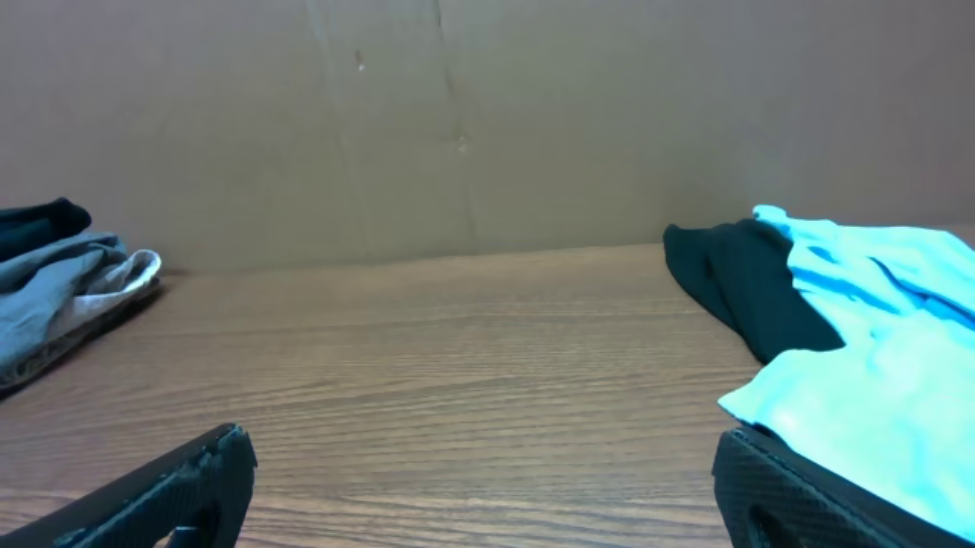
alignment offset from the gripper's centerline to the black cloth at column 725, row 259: right: 23.2 centimeters; down: 11.5 centimeters
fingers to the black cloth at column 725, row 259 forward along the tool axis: 36.7 centimeters
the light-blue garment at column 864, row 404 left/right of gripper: right
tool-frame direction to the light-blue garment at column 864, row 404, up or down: down
